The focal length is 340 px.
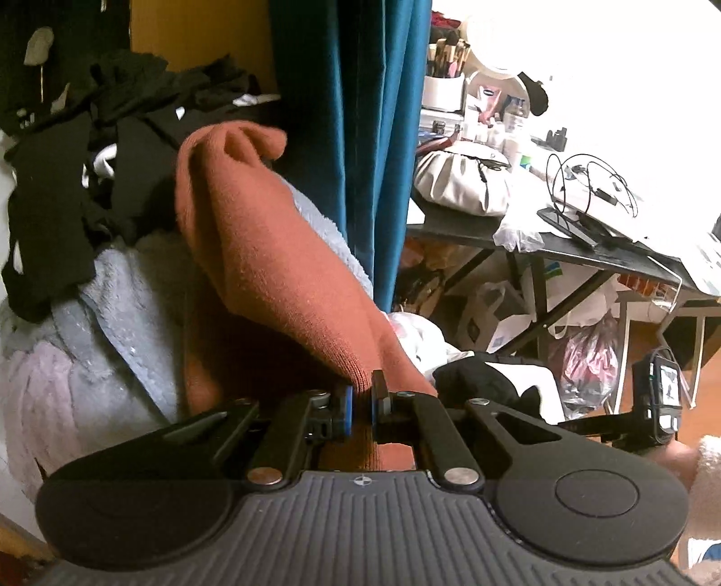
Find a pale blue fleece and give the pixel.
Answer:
[126,306]

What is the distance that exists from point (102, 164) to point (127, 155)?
2.6 cm

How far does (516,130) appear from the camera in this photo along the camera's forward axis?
72.8 cm

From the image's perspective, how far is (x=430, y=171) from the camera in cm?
58.5

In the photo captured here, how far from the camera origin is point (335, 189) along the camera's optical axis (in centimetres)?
41.4

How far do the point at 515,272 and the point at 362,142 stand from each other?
937 millimetres

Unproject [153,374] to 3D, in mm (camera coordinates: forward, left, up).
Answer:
(213, 156, -59)

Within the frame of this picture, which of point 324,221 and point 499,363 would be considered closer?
point 324,221

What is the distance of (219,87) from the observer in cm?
29.5

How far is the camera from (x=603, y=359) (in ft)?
3.105

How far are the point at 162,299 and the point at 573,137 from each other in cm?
114.7

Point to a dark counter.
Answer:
(608, 257)

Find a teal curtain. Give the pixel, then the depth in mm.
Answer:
(361, 135), 362 mm

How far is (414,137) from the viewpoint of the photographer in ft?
1.402

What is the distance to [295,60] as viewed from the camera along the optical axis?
307 mm

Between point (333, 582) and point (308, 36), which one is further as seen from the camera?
point (308, 36)

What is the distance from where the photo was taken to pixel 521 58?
687mm

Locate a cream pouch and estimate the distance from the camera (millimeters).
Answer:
(459, 180), 558 millimeters

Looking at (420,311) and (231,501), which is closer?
(231,501)

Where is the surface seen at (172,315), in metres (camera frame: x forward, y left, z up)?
(0.232, 0.147, -0.015)

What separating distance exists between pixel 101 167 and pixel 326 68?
0.244 metres

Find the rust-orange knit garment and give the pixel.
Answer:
[270,270]
